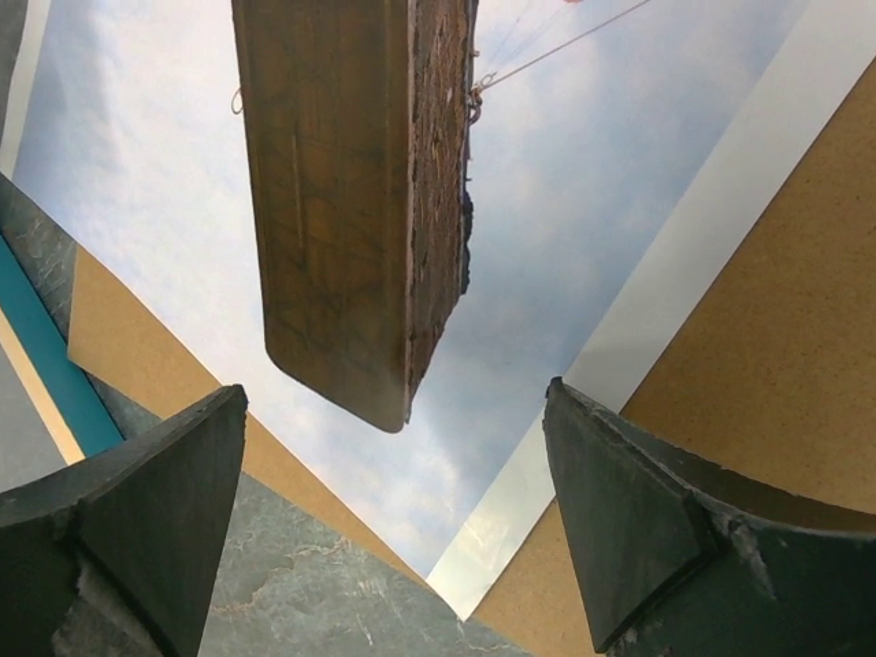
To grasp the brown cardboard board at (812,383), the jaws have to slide right.
